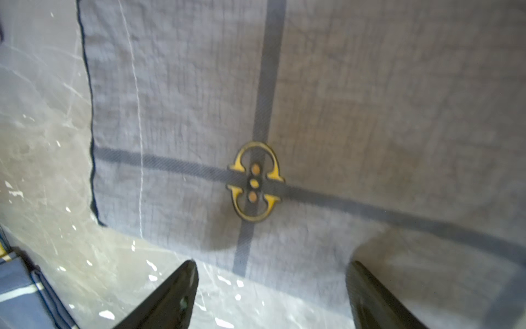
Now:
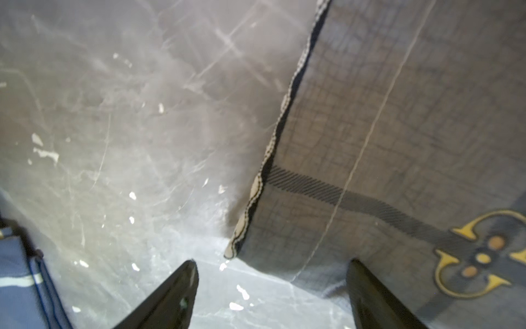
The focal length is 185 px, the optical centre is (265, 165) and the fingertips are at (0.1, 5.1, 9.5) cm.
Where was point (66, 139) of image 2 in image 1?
[21, 179]
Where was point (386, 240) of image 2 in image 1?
[197, 189]
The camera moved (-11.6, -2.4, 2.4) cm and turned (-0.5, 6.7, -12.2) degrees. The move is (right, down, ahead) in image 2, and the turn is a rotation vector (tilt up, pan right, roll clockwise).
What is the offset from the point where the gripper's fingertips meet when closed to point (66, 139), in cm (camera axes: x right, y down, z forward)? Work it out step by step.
Match in image 1: (21, 179)
Lens distortion: small
With the camera's turn undone = (21, 179) rotated by (0.5, -6.7, 12.2) degrees = (-46, 115)
Parallax in x = -46 - 66 = -112 px
Pixels from centre = -46 - 265 = -311 px
Depth = (focal length · move right - pixels from centre · move ahead) / parallax = (185 · (-11.6) - (-311) · 2.4) / (-112) = (-2146 - (-746.4)) / (-112) = -1399.6 / (-112) = 12.5 cm
Right of the camera ≈ -13.6 cm
Down from the camera ≈ -1.7 cm
Offset = (right, down, depth) - fingertips = (-13.6, -1.7, 12.5) - (0.1, 5.1, 9.5) = (-13.7, -6.8, 3.0) cm
Would closing now pinch that exact spot? no
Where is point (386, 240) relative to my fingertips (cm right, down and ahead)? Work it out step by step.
Match in image 1: (197, 189)
Lens distortion: small
With the camera's turn undone = (197, 189) rotated by (0.5, -6.7, 12.2) degrees = (168, 171)
Parallax in x = 168 - 386 = -218 px
Pixels from centre = 168 - 265 = -97 px
Depth = (focal length · move right - pixels from centre · move ahead) / parallax = (185 · (-11.6) - (-97) · 2.4) / (-218) = (-2146 - (-232.8)) / (-218) = -1913.2 / (-218) = 8.8 cm
Right of the camera ≈ 5.8 cm
Down from the camera ≈ 3.4 cm
Offset = (right, down, depth) - fingertips = (5.8, 3.4, 8.8) - (0.1, 5.1, 9.5) = (5.7, -1.7, -0.7) cm
Would closing now pinch that exact spot? no
